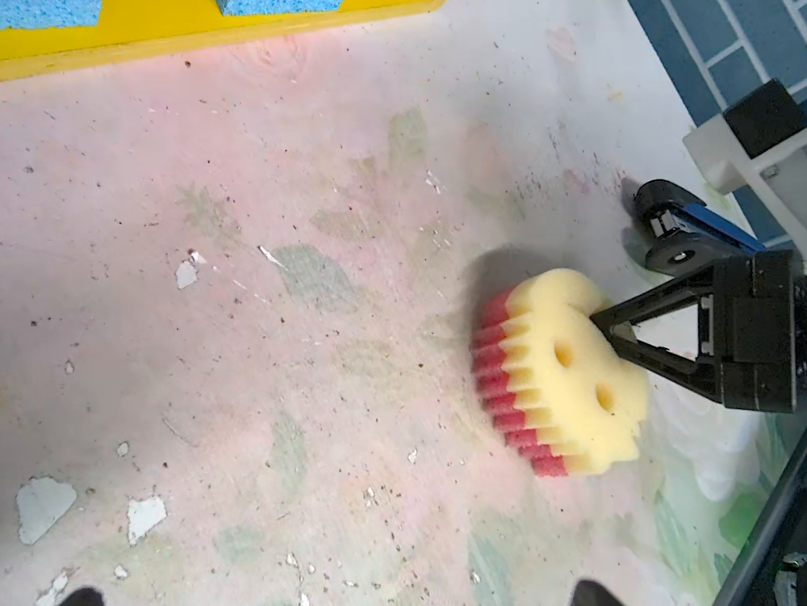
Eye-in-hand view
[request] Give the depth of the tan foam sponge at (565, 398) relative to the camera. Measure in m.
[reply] The camera is 0.272 metres from the tan foam sponge at (565, 398).
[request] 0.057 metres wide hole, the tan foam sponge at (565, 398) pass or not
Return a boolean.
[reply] False
